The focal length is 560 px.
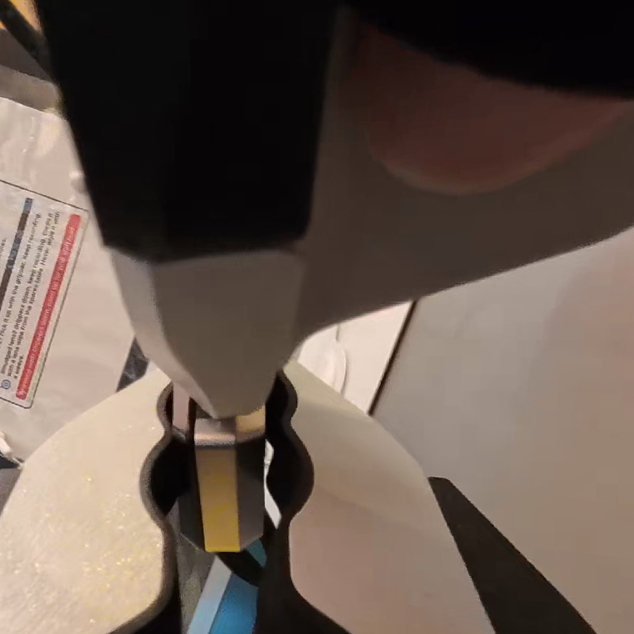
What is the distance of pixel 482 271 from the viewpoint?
0.064 m

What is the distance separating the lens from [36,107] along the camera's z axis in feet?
1.090

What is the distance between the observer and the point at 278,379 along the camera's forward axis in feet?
0.392

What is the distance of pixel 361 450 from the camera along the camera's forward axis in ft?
0.330

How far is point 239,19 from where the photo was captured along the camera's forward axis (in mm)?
33
